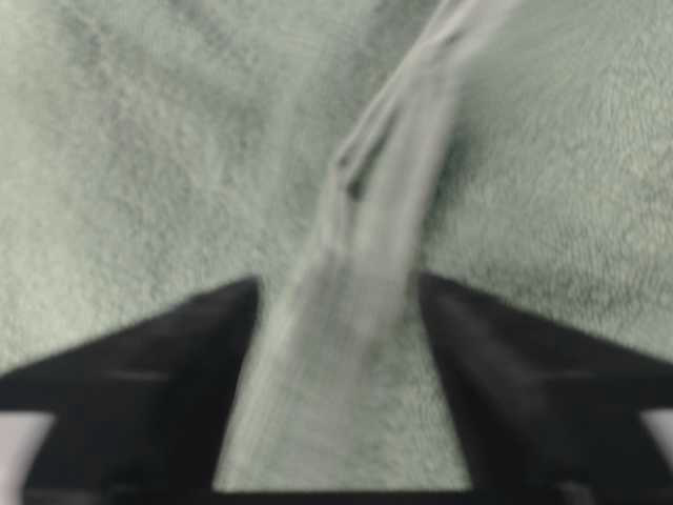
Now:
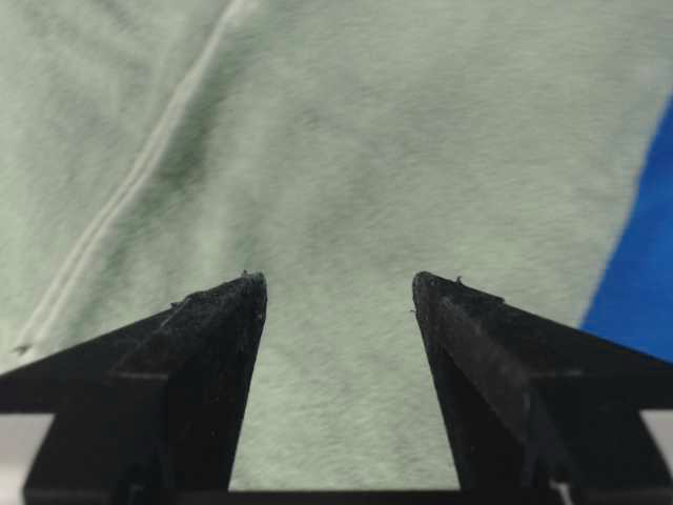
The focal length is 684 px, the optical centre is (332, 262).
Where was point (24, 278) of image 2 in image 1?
hidden
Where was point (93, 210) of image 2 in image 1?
hidden
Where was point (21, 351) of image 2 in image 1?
out of view
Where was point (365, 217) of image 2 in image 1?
hidden
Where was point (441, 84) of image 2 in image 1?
out of view
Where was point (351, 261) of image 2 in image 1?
hidden
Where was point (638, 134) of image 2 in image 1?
out of view
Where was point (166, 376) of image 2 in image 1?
on the gripper
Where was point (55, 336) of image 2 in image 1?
out of view
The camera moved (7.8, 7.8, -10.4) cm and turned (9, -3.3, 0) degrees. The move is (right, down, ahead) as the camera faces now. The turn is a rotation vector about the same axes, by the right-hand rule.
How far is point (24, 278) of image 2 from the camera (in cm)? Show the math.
Same point in image 1: hidden, so can't triangulate
Depth by eye ≈ 30.3 cm
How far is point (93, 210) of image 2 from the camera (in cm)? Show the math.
Same point in image 1: hidden, so can't triangulate
Depth by eye ≈ 30.0 cm
